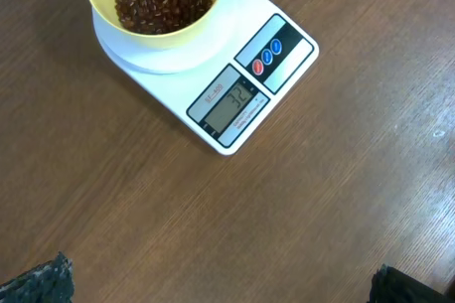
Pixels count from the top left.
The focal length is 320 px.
### what move, relative to the hand itself, reaches the scale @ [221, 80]
left: 0.5 centimetres, up: 0.9 centimetres, forward: 25.3 centimetres

### For the next grasp on the bowl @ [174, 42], shift left or shift right?
left

### vertical gripper-frame offset to the bowl?
up: 4.7 centimetres

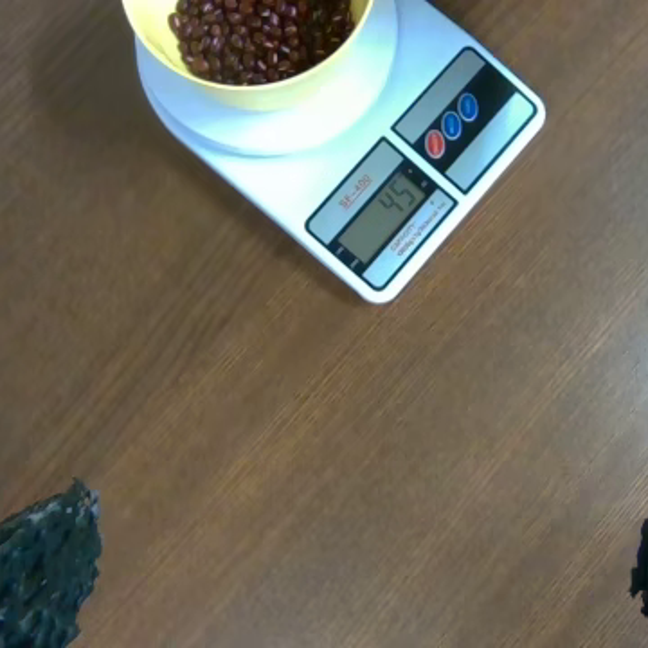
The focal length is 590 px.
### what move, relative to the hand itself, reaches the scale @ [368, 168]
left: 0.5 centimetres, up: 0.9 centimetres, forward: 25.4 centimetres

### For the next grasp on the bowl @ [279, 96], shift left or shift right?
left

### vertical gripper-frame offset to the bowl?
up: 4.8 centimetres

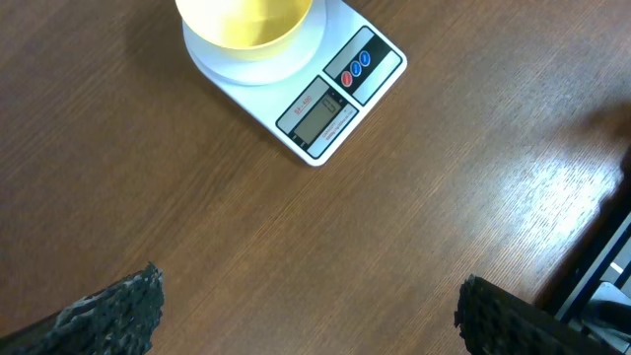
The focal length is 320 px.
### what move, relative to the hand itself, reaches the yellow scoop
left: 6.4 centimetres, up: 6.9 centimetres, forward: 26.9 centimetres

### For the next grasp on the blue MODE button @ [365, 55], shift left or shift right?
right

### vertical gripper-frame offset to the blue MODE button @ [365, 55]?
up: 4.1 centimetres

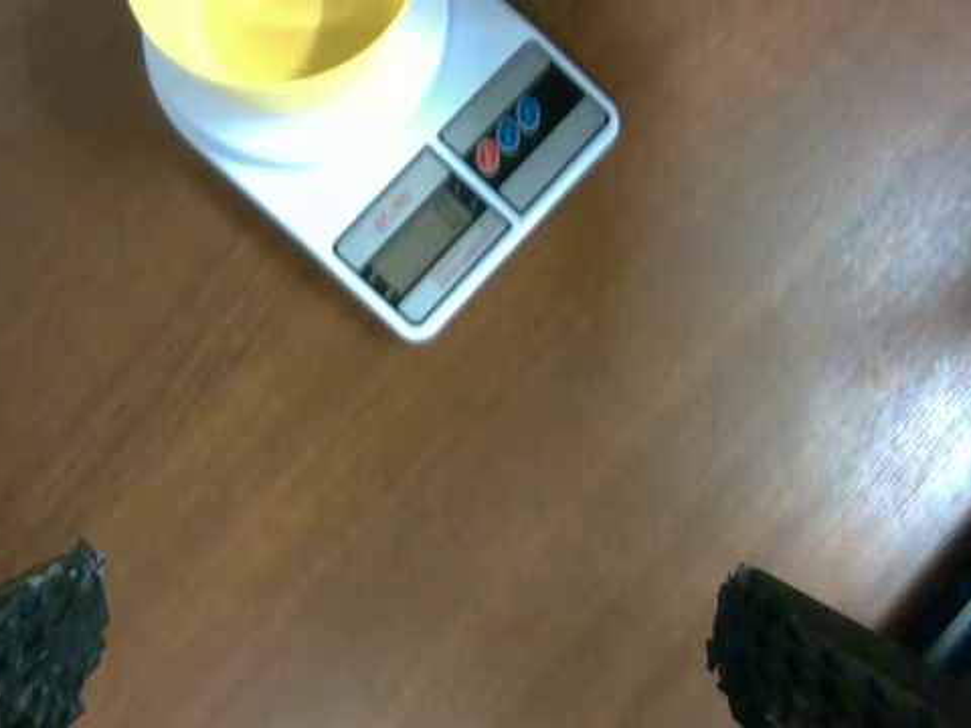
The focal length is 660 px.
### what move, relative to the hand itself, reaches the scale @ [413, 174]
left: 0.3 centimetres, up: 1.7 centimetres, forward: 24.5 centimetres

### For the next grasp on the red button @ [486, 154], shift left or shift right?
right

### vertical gripper-frame offset to the blue TARE button @ [526, 110]?
up: 4.4 centimetres

